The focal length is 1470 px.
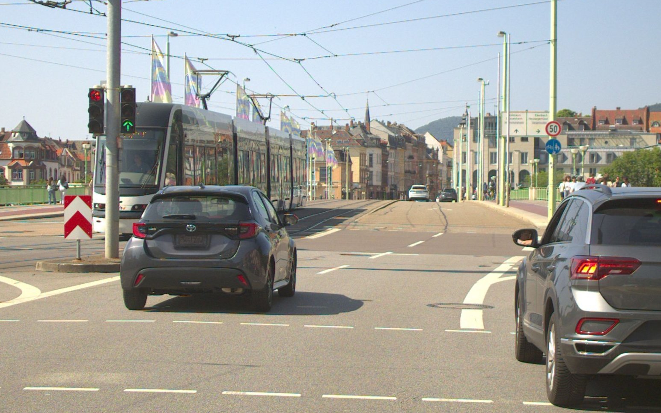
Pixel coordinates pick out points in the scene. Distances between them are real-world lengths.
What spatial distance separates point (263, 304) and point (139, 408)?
6.56m

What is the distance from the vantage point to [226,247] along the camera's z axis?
53.4 feet

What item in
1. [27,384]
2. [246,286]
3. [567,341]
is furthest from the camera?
[246,286]

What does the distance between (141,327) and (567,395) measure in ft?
20.0

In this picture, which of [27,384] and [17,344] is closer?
[27,384]

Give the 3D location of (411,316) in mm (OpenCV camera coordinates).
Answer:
(956, 1282, 17332)

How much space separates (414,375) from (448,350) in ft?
6.22

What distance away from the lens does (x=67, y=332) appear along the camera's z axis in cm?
1460

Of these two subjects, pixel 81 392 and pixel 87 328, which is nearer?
pixel 81 392

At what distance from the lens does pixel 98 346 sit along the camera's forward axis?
522 inches

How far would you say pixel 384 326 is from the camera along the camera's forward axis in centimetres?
1588

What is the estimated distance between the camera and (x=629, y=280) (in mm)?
9425

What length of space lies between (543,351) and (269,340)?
113 inches

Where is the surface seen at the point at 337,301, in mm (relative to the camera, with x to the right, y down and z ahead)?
(96, 1243, 19406)

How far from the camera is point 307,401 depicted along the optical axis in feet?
33.9

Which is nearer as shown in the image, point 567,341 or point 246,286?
point 567,341

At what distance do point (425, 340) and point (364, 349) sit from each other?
3.85 ft

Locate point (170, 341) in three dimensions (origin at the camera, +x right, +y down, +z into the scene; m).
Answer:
(-1.50, 1.26, 13.72)

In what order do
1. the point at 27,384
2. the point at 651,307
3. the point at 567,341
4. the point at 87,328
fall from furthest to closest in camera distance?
the point at 87,328
the point at 27,384
the point at 567,341
the point at 651,307

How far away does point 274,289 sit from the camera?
16.4m

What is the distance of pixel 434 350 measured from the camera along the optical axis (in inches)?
538

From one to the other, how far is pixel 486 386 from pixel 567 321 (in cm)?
129

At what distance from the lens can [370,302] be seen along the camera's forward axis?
19098 mm
